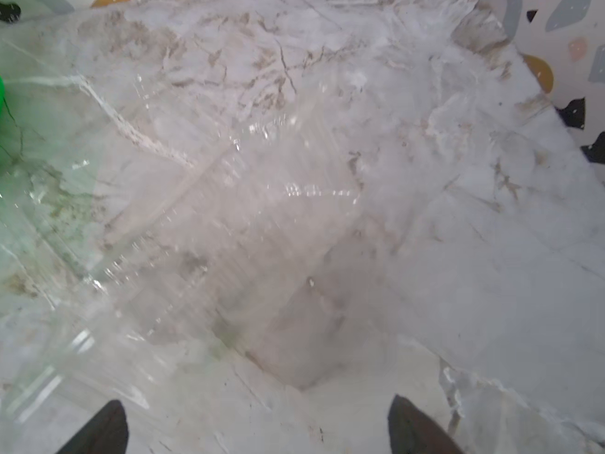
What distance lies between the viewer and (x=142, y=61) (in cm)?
30.7

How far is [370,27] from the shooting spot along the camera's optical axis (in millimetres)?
320

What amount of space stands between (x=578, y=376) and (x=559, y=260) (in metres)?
0.066

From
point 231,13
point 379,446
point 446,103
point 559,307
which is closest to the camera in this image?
point 379,446

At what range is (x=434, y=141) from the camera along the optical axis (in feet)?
0.867

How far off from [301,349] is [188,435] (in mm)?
84

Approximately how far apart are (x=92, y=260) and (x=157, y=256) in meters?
0.051

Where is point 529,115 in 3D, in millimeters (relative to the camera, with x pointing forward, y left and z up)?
(275, -174, 81)

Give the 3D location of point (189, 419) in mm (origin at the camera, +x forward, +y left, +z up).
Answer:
(179, 70, -110)

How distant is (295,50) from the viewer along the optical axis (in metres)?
0.308

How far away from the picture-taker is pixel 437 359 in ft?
0.655

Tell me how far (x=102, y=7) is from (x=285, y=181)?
1.049 ft

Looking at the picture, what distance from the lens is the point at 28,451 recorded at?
0.167m

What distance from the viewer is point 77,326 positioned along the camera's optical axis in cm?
19.8

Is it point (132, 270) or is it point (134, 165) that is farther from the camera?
point (134, 165)

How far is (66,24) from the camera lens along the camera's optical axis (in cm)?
33.3

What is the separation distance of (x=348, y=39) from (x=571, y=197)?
0.709 feet

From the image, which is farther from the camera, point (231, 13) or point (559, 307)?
point (231, 13)

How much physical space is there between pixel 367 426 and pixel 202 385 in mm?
100

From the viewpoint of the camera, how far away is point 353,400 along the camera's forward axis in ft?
0.618

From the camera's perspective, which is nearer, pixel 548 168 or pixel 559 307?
pixel 559 307

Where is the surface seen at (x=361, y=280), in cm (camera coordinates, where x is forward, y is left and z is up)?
(21.7, -3.8, -3.4)

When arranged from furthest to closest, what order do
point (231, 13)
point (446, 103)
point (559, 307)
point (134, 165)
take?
point (231, 13) → point (446, 103) → point (134, 165) → point (559, 307)
